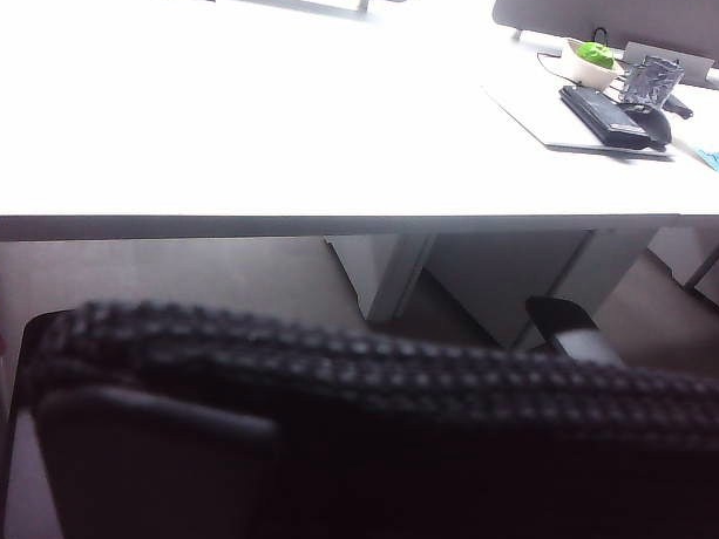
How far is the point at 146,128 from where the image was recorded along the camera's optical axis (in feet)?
1.768

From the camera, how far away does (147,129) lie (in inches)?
21.14

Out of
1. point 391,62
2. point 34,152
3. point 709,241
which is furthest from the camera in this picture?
point 709,241

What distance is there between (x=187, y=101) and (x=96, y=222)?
24.0 centimetres

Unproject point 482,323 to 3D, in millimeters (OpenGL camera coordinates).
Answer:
(397, -176, -1700)

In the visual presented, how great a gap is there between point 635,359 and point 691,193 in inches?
45.59

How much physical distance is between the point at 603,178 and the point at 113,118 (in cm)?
64.1

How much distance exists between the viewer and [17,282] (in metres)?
1.300

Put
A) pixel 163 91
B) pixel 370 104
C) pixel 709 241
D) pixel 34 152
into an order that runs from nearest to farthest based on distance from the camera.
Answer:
1. pixel 34 152
2. pixel 163 91
3. pixel 370 104
4. pixel 709 241

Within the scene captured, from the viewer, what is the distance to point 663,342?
1.925 m

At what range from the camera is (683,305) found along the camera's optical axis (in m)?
2.167

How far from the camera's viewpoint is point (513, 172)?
0.701 metres

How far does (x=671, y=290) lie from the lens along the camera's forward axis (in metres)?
2.236

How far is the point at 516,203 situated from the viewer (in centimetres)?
63.4

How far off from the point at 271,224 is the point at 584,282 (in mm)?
1241

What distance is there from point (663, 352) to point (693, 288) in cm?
58.6

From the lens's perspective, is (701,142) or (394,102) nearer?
(394,102)

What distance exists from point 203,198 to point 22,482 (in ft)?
0.833

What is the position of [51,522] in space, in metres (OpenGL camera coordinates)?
(-0.213, -0.175, -0.373)

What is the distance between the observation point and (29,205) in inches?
16.07

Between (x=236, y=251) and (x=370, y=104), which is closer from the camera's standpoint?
(x=370, y=104)

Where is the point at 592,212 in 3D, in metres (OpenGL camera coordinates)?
(0.296, 0.072, -0.671)

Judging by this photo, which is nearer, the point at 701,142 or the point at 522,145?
the point at 522,145
